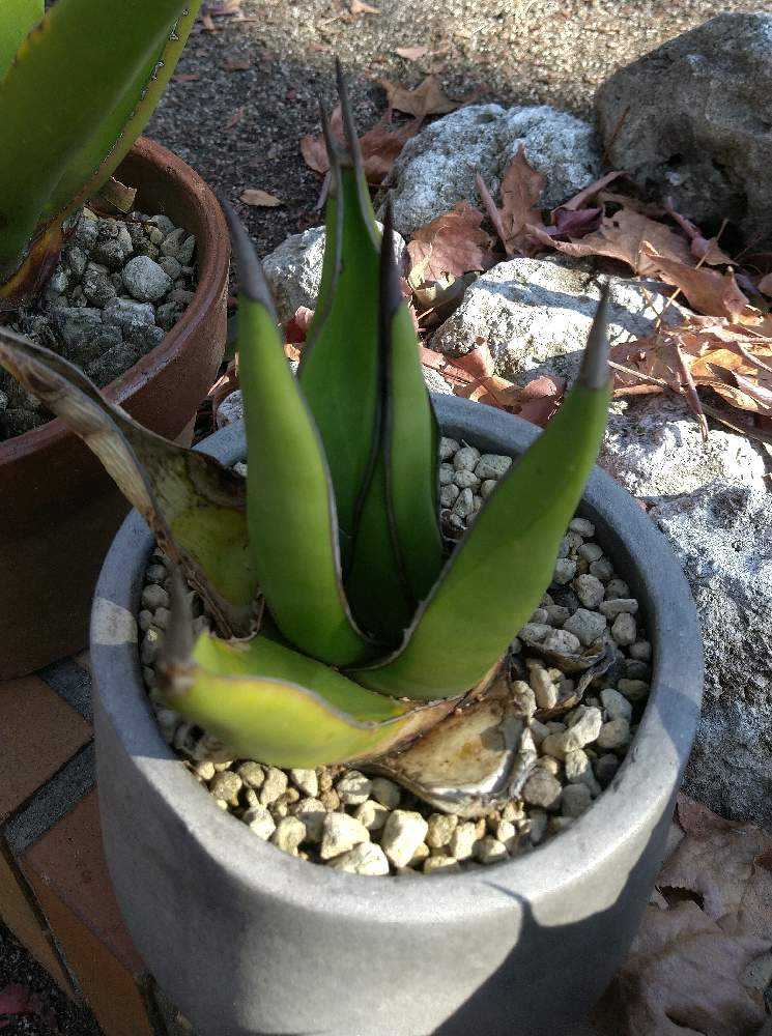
whats closer to the camera the green agave leaf located at 348,334 or the white rock located at 545,316

Should be the green agave leaf.

How far from the concrete pot rim located at 444,889 is the green agave leaf located at 348,334?

About 0.189 m.

What depth does the camera see pixel 48,617 at?

About 0.727 m from the camera.

